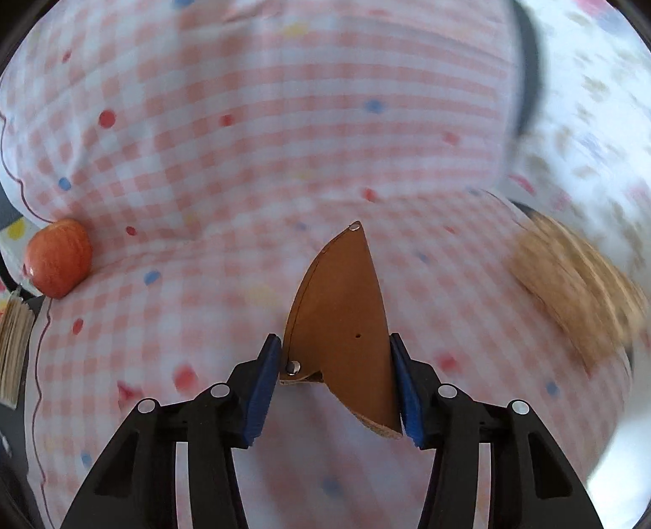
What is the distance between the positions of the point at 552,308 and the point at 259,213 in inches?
11.79

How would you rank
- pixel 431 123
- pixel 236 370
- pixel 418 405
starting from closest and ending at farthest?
pixel 418 405
pixel 236 370
pixel 431 123

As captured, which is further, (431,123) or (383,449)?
(431,123)

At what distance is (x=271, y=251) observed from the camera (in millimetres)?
207

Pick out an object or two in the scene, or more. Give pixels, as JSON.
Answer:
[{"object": "brown leather scrap", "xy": [343, 326]}]

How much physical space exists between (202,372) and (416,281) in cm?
15.6

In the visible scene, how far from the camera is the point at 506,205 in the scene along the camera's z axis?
0.293 metres

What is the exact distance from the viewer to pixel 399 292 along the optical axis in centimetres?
17.4

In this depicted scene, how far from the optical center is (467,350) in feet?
0.480

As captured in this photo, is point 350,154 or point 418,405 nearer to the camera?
point 418,405

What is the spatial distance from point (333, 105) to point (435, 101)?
0.113m

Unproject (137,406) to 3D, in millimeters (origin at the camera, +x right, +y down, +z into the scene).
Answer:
(-64, 46, 60)

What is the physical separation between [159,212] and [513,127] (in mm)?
428

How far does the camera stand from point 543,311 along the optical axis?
17.5 cm

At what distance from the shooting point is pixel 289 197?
0.801 feet

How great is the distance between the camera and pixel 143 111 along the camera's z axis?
12.5 cm

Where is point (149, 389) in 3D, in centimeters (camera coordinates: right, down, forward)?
(-10.4, 7.1, 11.3)

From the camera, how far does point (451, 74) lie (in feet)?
0.628
